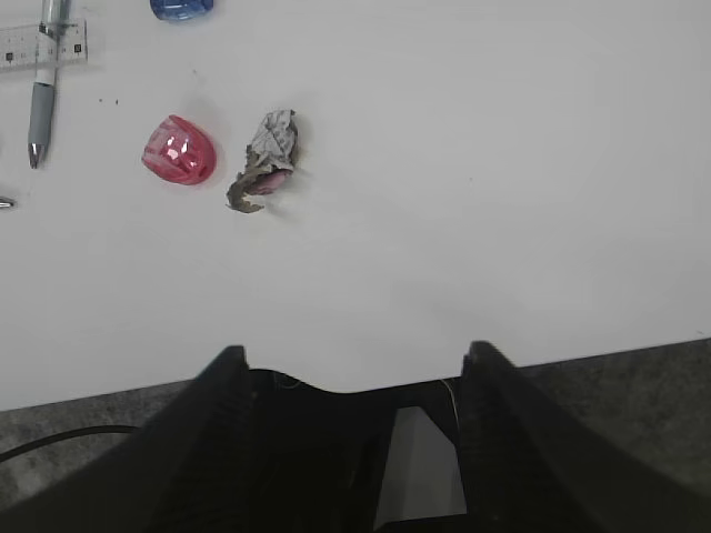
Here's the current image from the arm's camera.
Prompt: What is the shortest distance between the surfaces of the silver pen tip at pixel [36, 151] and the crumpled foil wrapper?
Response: approximately 14 centimeters

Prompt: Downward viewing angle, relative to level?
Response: approximately 80 deg

